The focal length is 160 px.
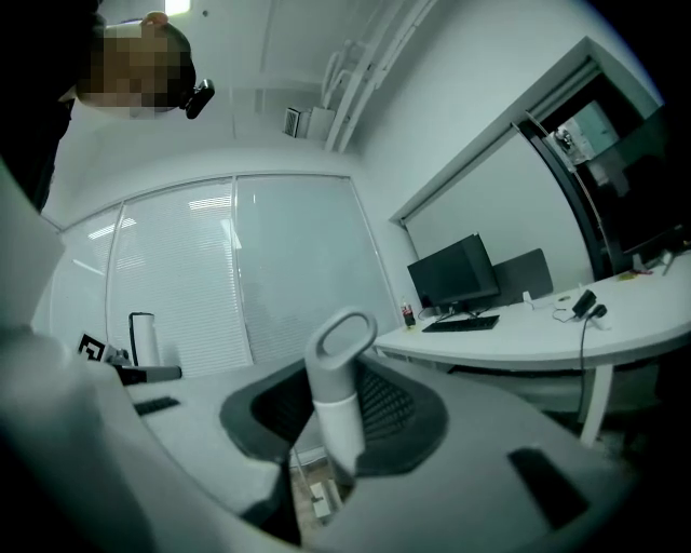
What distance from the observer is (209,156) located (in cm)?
112.9

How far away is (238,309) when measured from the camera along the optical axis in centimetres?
94.1

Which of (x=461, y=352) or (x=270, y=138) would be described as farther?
(x=270, y=138)

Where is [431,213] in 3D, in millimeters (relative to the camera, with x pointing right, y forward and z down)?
(823, 1291, -561)

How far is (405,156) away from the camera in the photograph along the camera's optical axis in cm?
120.8

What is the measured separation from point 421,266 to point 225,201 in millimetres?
1636

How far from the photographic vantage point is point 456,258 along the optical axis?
87.6 centimetres

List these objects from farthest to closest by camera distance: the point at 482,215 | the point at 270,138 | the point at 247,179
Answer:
the point at 270,138, the point at 247,179, the point at 482,215

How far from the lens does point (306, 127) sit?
1.485m

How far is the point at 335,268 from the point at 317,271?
0.143 meters

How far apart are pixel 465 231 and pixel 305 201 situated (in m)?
1.351

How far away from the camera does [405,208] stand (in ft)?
4.703

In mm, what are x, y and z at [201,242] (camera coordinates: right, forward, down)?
(-995, 955, -242)

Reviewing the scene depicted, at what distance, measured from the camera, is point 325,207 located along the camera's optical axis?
4.617ft

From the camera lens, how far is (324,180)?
150.0 centimetres

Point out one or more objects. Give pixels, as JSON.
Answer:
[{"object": "white broom handle", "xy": [339, 391]}]

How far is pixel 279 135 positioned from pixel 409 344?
7.801 ft

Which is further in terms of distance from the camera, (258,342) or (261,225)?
(261,225)
